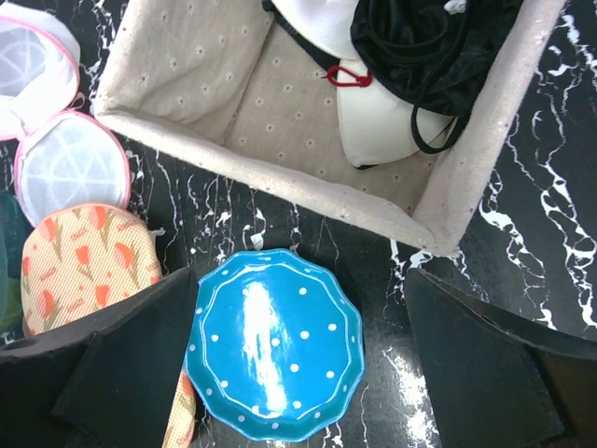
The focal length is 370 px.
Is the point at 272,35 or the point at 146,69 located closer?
the point at 146,69

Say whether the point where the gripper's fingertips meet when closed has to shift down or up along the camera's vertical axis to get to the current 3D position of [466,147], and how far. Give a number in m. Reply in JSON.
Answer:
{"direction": "up", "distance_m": 0.066}

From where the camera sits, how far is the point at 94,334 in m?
0.081

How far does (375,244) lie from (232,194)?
16.7 cm

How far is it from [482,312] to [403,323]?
28.7 cm

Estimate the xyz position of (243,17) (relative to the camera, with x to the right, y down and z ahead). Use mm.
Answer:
(-54, -197, 338)

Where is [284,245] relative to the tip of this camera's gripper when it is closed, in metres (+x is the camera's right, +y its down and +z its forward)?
(-0.018, 0.000, 0.248)

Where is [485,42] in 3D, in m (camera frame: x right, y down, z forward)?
(0.132, -0.134, 0.260)

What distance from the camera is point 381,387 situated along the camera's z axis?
0.369 m

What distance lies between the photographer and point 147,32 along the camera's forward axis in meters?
0.250

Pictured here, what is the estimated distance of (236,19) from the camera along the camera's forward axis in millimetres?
330

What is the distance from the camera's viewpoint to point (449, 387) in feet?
0.344

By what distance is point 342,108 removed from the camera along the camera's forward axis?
347mm

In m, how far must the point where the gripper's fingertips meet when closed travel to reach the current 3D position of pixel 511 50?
0.176

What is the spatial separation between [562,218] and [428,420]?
0.232 metres

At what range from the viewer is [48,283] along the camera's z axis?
406mm

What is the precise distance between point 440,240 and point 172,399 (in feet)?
0.478

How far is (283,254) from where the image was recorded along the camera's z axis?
1.221 feet

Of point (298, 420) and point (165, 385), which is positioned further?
point (298, 420)

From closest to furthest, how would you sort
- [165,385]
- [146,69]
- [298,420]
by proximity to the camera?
[165,385]
[146,69]
[298,420]

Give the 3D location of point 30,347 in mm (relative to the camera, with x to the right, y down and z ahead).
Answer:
(-55, 24, 73)

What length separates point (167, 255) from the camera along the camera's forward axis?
1.407 ft

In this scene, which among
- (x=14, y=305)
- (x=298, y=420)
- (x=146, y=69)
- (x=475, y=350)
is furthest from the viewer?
(x=14, y=305)

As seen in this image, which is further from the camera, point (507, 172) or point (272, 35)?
point (272, 35)

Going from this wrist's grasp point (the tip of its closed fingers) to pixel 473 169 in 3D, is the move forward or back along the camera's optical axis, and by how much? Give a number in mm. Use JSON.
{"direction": "forward", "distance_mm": 43}

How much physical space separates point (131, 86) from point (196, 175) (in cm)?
17.7

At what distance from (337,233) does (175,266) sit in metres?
0.193
